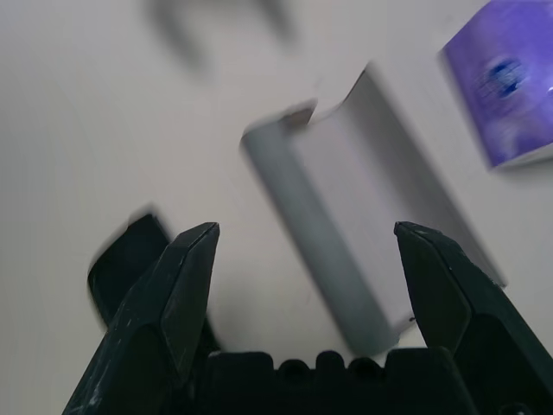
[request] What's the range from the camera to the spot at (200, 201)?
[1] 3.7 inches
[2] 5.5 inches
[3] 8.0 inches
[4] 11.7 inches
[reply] [3]
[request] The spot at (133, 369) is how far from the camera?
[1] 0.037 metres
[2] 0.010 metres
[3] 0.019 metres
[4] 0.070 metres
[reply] [4]
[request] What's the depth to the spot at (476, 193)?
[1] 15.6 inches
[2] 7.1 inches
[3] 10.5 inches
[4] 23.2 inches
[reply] [3]
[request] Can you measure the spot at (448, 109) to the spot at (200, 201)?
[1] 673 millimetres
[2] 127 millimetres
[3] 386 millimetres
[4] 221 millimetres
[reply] [4]
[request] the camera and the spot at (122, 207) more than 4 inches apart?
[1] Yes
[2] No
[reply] [1]
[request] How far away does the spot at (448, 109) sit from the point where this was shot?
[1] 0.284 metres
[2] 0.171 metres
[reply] [1]
